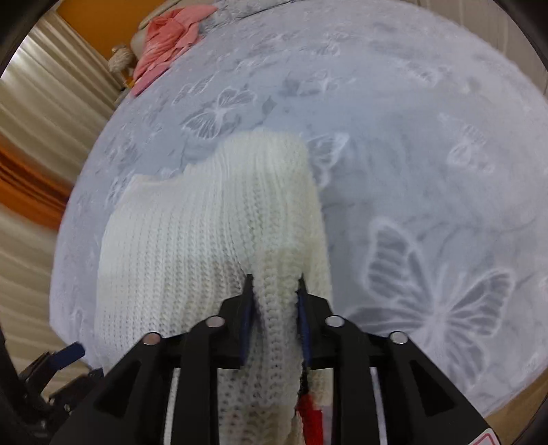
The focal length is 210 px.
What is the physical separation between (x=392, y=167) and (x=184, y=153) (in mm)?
266

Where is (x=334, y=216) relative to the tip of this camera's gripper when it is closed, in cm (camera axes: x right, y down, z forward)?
(4.5, -4.7, 3.1)

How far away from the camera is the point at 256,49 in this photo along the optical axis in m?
0.371

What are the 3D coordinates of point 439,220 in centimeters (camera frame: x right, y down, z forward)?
(12.4, -0.7, 12.5)

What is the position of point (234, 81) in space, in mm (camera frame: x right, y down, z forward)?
(-76, -276, 319)

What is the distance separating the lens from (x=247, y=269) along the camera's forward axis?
11.3 centimetres

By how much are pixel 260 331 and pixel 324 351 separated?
3.9cm

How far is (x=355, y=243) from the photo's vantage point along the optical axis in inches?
5.78

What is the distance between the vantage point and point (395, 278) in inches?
4.99

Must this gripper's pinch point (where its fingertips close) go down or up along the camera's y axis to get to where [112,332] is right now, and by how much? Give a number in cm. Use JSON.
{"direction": "down", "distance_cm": 4.8}

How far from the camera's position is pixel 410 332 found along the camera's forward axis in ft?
0.358

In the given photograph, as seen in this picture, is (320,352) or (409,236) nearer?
(320,352)

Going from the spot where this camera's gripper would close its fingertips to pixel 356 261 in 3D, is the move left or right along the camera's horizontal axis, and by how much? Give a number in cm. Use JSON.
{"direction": "right", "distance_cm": 5.6}

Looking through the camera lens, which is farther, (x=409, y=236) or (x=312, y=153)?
(x=312, y=153)

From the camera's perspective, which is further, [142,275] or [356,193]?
[356,193]

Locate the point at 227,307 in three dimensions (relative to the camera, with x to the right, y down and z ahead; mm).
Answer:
(-21, 33, 85)

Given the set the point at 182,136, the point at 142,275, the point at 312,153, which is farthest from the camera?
the point at 182,136

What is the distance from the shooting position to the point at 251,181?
5.21 inches

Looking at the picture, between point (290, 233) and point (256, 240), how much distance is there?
0.019m

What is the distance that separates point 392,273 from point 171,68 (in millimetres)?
1097

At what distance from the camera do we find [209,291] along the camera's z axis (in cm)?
11.5

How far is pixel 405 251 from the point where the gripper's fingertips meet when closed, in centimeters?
9.4

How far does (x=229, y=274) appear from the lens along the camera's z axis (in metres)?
0.117

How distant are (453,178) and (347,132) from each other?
110 mm

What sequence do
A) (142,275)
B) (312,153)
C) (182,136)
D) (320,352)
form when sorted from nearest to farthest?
(320,352) → (142,275) → (312,153) → (182,136)

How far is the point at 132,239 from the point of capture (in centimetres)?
14.2

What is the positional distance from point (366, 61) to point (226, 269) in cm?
33.5
